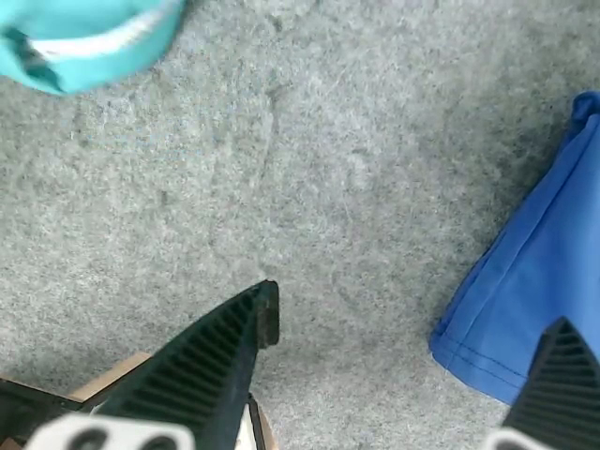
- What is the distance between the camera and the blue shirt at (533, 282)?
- 205 mm
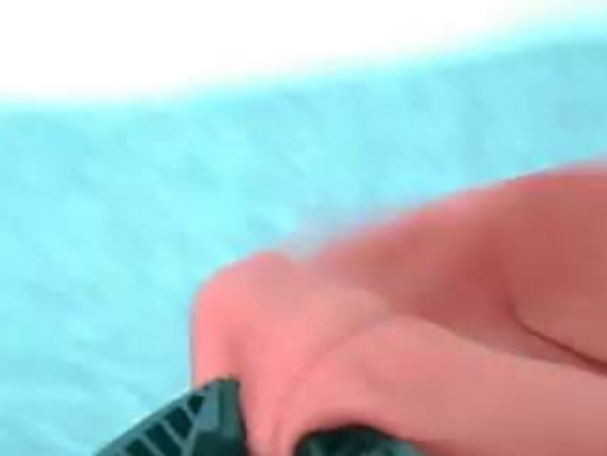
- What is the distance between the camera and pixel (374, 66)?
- 437 mm
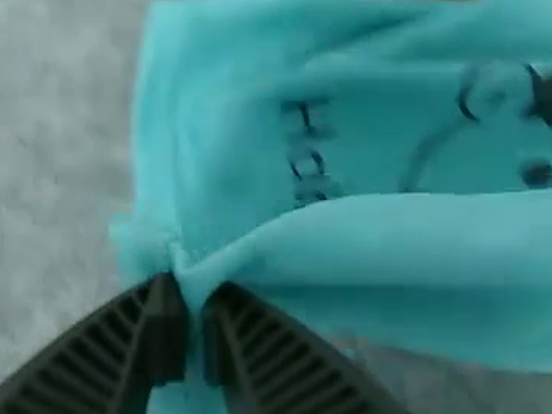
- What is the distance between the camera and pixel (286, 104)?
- 245 mm
